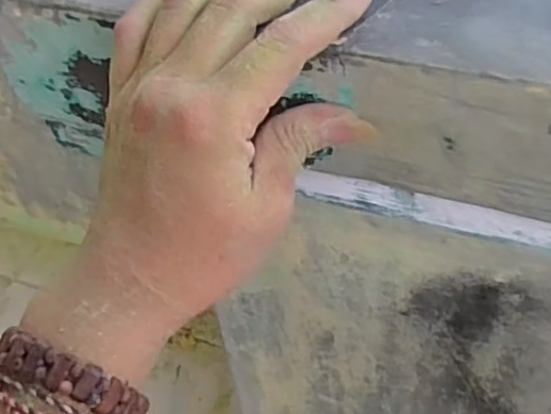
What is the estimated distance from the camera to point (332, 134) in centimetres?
25.9

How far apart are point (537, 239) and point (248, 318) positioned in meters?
0.263

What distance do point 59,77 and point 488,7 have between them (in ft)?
0.638

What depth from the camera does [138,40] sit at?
0.245 meters

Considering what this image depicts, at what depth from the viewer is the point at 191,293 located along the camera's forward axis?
0.760 feet

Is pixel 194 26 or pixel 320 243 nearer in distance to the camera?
pixel 194 26

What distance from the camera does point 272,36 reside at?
0.745 ft

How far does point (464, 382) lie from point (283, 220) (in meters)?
0.273

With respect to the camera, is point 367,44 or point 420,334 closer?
point 367,44

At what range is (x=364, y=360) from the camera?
18.91 inches

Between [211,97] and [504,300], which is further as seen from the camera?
[504,300]

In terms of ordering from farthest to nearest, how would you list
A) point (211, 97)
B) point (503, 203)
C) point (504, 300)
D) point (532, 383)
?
point (532, 383)
point (504, 300)
point (503, 203)
point (211, 97)

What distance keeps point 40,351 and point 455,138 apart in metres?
0.165

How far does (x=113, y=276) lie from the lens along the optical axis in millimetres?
230

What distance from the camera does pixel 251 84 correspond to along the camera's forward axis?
22.1 cm

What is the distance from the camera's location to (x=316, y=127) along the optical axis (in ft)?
0.839

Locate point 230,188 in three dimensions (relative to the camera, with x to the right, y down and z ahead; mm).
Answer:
(-15, -6, 224)

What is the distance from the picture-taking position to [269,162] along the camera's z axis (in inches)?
9.68

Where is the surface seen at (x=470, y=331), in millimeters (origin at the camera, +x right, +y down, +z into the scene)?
(123, 78, 410)

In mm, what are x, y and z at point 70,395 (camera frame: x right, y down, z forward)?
(-65, 60, 220)

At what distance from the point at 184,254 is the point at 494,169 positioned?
125 mm

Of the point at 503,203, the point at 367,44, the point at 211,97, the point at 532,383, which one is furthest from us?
the point at 532,383

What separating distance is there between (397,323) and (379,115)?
21.4cm
